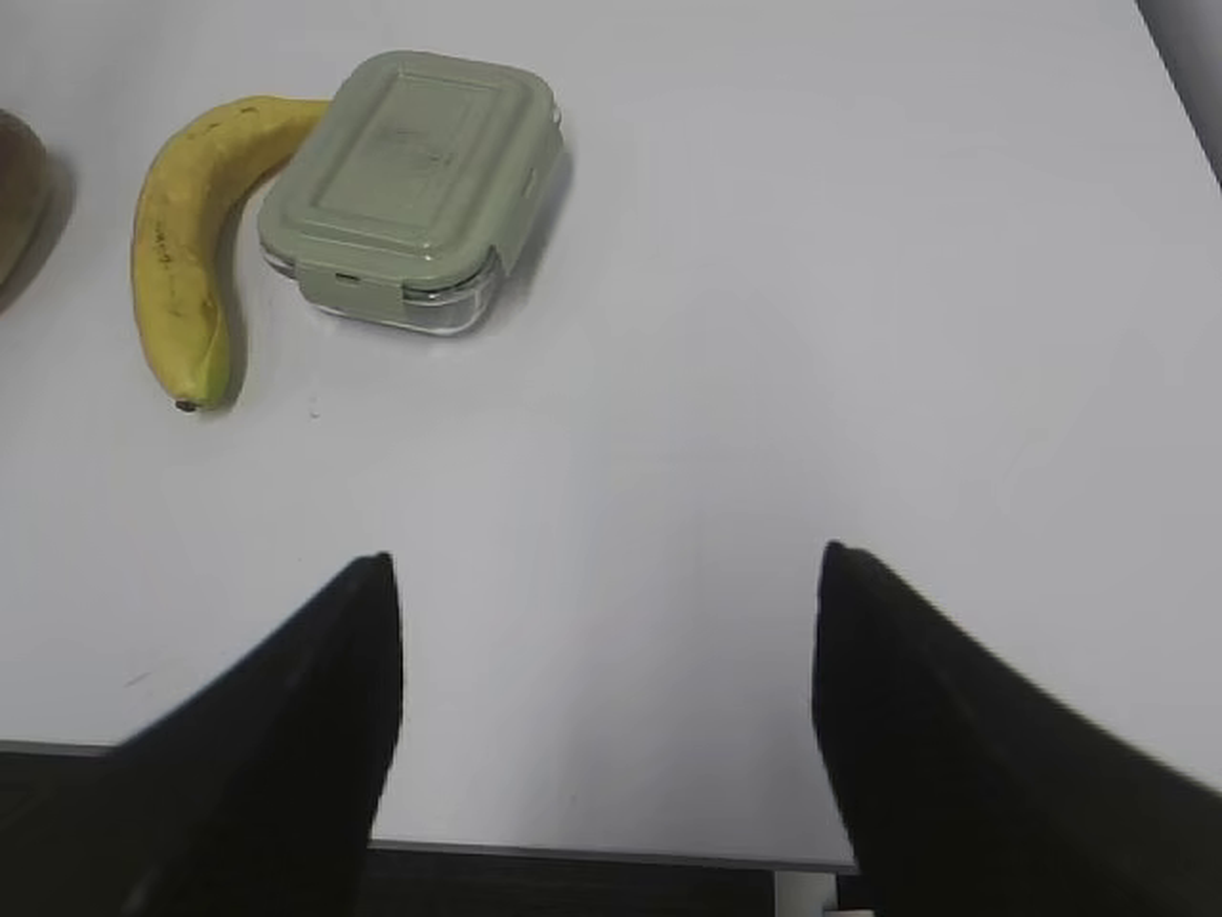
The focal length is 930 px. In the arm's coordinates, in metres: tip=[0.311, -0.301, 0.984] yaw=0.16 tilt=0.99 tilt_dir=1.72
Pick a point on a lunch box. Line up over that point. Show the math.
Lunch box: pixel (411, 182)
Going straight down, the gripper lands at: (585, 867)
Offset right in the image ~ -0.074 m
Offset up in the image ~ 0.263 m
Image right, in the arm's axes = (cos(yaw), sin(yaw)) = (cos(0.16), sin(0.16)) = (0.987, 0.159)
Image up, in the arm's axes = (-sin(yaw), cos(yaw)) = (-0.159, 0.987)
Move = offset right * image right + offset up * image up = -0.074 * (0.987, 0.159) + 0.263 * (-0.159, 0.987) = (-0.115, 0.248) m
New position = tip + move = (0.311, -0.301) + (-0.115, 0.248) = (0.196, -0.053) m
Distance to move = sqrt((-0.115)**2 + 0.248**2) = 0.273 m
Lined up before moving (within 0.02 m)? 0.273 >= 0.02, so no
